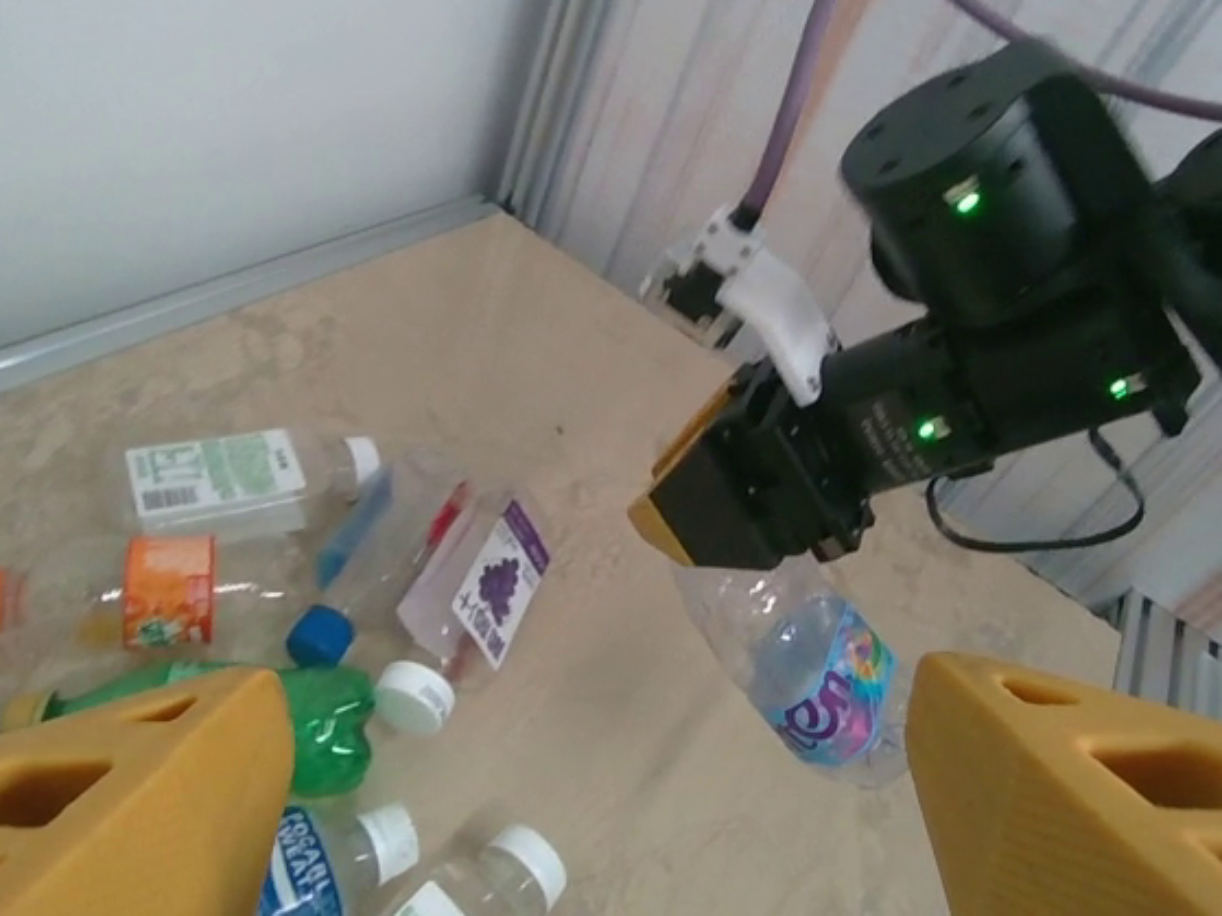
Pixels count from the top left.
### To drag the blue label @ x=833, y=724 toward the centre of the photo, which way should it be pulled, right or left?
Left

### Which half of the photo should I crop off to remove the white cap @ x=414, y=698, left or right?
Left

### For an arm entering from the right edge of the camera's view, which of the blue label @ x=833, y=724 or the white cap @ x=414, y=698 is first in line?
The blue label

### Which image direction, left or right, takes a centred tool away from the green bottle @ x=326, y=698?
Right

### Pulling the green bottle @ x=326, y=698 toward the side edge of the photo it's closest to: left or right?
Left

